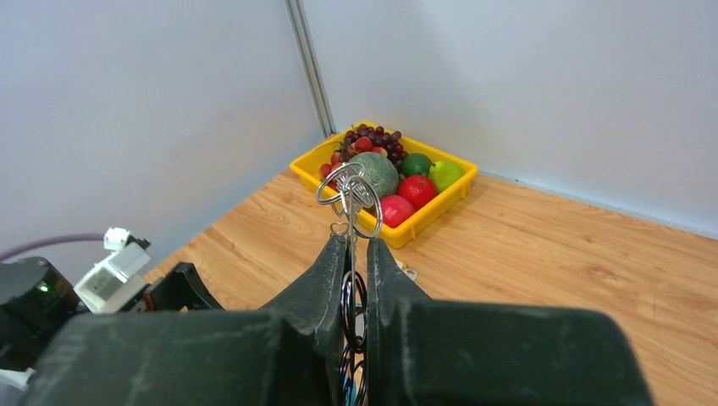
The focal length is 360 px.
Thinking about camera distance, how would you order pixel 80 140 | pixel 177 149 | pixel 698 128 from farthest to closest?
pixel 177 149
pixel 80 140
pixel 698 128

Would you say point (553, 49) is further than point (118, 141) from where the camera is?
No

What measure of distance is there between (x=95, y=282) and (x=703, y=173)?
31.83 inches

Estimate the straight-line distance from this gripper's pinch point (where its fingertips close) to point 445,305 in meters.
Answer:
0.12

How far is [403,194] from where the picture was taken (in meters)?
0.72

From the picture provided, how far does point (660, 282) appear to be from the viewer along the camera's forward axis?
540mm

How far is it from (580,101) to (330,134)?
2.240 feet

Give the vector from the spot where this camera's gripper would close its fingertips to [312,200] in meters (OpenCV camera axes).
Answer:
(-0.094, -0.020, 0.709)

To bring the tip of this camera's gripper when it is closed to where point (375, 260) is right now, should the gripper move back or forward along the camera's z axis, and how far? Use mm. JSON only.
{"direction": "back", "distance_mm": 39}

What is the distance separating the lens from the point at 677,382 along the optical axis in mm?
442

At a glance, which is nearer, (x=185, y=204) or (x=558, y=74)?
(x=558, y=74)

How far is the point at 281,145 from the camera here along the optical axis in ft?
3.32

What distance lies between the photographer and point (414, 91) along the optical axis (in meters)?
0.83

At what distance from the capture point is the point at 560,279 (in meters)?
0.58

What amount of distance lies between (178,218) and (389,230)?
0.52 metres

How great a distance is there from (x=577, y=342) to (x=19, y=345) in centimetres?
47.8

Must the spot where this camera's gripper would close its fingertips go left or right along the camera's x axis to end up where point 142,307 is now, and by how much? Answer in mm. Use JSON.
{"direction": "left", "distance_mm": 206}

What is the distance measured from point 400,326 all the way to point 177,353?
0.02m

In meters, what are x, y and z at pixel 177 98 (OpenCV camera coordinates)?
(-0.380, -0.219, 0.771)

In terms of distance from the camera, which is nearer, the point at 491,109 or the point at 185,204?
the point at 491,109

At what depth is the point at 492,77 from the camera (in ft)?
2.26

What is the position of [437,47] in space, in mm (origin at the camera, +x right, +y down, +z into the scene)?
(165, -309, 729)

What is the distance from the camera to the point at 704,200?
1.887 feet

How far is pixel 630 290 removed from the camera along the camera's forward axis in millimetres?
540

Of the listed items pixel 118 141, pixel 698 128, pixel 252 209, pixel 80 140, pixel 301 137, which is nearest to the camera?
pixel 698 128

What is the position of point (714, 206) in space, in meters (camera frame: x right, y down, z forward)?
(0.569, 0.009, 0.571)

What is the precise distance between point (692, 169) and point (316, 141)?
85.4 cm
